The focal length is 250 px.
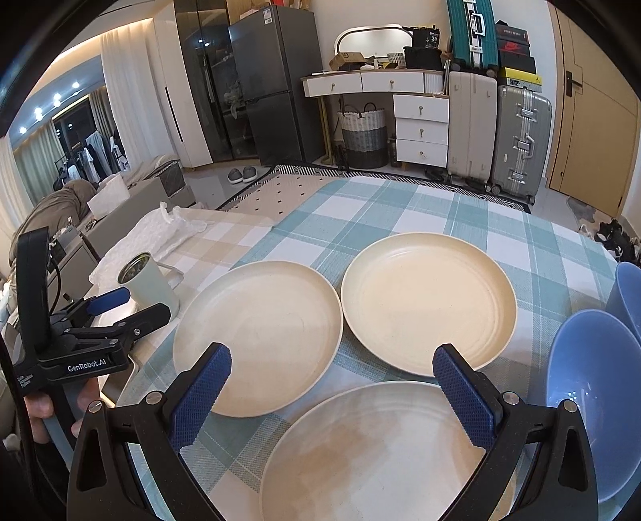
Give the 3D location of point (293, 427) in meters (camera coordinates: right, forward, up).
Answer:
(-0.034, 0.184, -0.131)

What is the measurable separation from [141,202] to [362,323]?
124.0cm

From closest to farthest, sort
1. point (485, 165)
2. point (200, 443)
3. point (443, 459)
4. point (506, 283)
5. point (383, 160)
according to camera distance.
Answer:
point (443, 459)
point (200, 443)
point (506, 283)
point (485, 165)
point (383, 160)

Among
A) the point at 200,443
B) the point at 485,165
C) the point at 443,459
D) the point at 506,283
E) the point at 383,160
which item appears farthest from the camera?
the point at 383,160

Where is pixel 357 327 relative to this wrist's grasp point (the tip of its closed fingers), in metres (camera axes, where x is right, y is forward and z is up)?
(0.026, 0.137, -0.019)

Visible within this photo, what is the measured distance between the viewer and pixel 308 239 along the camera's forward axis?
0.418m

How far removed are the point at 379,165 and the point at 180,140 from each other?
2.771 m

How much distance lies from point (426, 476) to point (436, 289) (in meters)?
0.220

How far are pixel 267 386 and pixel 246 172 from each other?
7.494ft

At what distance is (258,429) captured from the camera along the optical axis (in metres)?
0.210

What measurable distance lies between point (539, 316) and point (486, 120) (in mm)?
1544

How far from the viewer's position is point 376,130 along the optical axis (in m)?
1.654

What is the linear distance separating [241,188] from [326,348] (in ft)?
6.835

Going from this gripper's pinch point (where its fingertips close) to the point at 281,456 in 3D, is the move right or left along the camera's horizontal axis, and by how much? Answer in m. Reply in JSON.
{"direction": "left", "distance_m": 0.046}

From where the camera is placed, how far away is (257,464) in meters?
0.183

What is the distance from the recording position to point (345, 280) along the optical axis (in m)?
0.303

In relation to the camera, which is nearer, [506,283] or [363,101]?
[506,283]

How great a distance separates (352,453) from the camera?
17.5 centimetres

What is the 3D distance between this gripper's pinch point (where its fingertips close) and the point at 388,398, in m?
0.114

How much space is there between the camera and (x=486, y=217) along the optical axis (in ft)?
1.320

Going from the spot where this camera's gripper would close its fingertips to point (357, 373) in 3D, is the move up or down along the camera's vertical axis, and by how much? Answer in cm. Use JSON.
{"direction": "down", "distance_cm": 6.5}

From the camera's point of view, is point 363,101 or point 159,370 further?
point 363,101

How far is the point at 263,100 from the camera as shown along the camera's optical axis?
5.612 feet

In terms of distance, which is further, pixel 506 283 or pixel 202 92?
pixel 202 92

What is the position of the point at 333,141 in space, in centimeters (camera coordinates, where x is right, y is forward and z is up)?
(0.5, 198.3, 122.3)

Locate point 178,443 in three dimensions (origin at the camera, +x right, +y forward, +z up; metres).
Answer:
(-0.050, 0.055, -0.055)

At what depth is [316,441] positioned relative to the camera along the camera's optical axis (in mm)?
185
